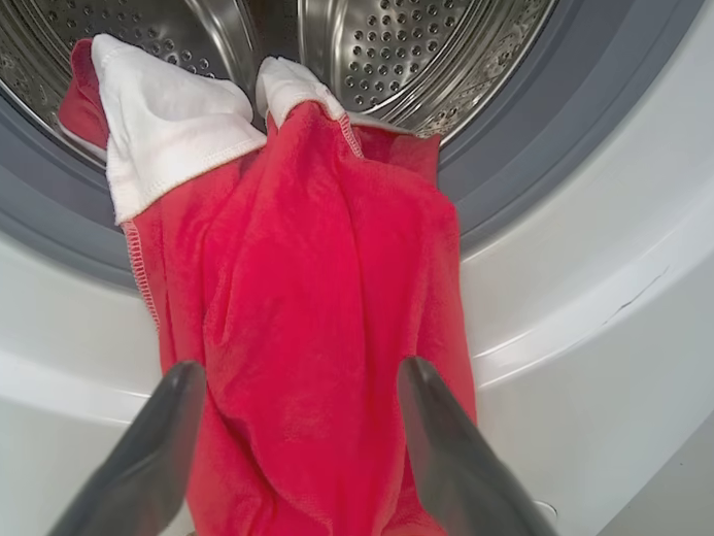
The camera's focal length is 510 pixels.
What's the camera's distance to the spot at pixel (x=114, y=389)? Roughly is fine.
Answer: Approx. 0.27 metres
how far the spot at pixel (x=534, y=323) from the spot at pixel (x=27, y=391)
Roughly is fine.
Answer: Approx. 0.27 metres
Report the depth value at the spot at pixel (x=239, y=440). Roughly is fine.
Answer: Approx. 0.22 metres
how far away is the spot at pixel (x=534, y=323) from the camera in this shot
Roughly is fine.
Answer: Approx. 0.27 metres
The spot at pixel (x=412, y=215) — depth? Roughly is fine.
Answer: Approx. 0.21 metres
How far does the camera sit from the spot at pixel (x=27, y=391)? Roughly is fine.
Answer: Approx. 0.25 metres
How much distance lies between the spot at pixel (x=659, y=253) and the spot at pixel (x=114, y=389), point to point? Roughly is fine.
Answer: Approx. 0.29 metres
